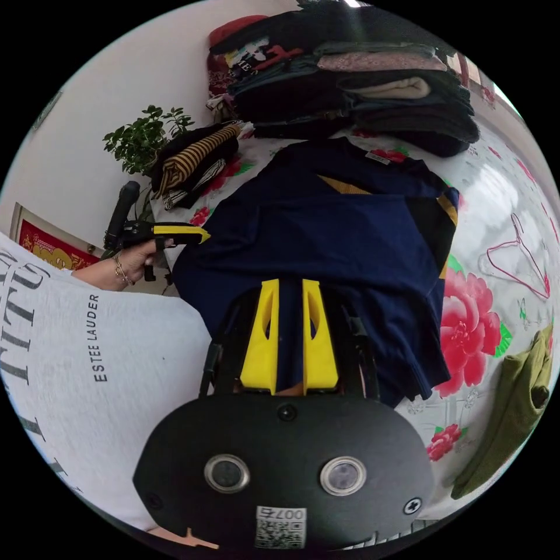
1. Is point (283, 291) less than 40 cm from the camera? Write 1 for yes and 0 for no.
1
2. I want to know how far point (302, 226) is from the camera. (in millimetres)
269 mm.
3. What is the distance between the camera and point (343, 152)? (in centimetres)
30.1 cm.
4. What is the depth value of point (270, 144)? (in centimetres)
41.7 cm.
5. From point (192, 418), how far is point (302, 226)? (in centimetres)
28.0 cm.
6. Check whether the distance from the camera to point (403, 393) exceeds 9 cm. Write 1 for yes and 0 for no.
1
